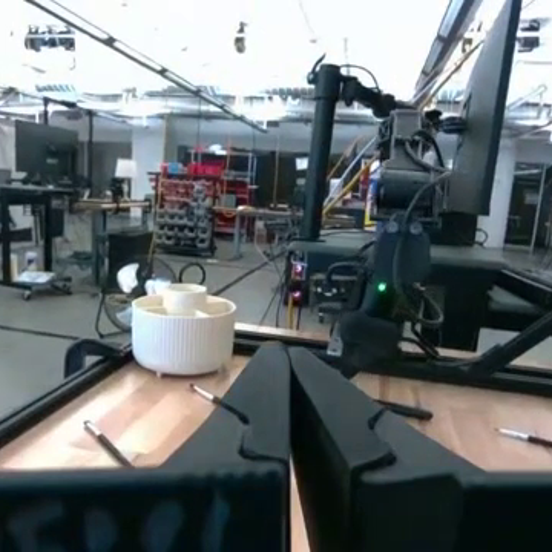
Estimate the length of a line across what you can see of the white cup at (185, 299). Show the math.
Actual size ~ 5.2 cm
Opposite edges: (163, 299), (206, 299)
Size in the image = 206 - 163 = 43 px
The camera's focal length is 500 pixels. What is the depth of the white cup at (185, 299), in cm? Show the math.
Distance = focal length * actual size / size in the image = 500 * 5.2 / 43 = 60.5 cm
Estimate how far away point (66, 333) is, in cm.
271.8
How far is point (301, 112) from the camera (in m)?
4.36
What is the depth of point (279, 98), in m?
4.35
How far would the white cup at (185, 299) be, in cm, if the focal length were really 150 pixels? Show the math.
Distance = focal length * actual size / size in the image = 150 * 5.2 / 43 = 18.1 cm
